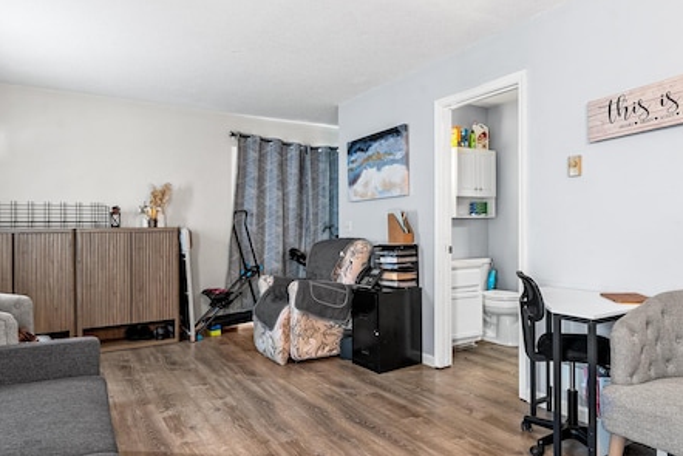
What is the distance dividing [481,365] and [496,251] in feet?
4.77

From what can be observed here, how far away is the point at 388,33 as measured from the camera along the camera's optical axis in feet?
11.1

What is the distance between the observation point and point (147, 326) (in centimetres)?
505

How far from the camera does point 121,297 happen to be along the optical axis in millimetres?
4640

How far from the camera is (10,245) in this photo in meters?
4.22

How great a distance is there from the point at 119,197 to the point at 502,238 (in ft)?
13.1

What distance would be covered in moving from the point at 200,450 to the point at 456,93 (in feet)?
9.74

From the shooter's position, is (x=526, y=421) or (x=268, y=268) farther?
(x=268, y=268)

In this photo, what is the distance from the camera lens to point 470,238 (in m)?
4.98

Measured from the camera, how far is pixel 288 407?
10.1 ft

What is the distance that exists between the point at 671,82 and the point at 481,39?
141 cm

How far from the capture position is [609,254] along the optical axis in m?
2.67

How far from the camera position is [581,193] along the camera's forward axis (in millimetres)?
2826

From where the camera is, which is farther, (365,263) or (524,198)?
(365,263)

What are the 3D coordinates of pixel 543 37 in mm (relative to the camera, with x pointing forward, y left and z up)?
(3063, -1273, 1194)

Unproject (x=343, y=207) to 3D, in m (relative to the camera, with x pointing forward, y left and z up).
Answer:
(5.17, -0.03, 0.21)

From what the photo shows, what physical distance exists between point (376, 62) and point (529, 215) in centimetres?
178

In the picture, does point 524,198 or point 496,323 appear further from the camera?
point 496,323

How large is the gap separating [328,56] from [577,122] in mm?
1926

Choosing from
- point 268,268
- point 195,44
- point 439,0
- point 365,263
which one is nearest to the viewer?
point 439,0

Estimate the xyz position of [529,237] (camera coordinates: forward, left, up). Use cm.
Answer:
(315, -123, -6)

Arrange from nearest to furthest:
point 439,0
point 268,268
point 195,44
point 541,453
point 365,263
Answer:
point 541,453
point 439,0
point 195,44
point 365,263
point 268,268

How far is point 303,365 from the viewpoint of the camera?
4041 mm
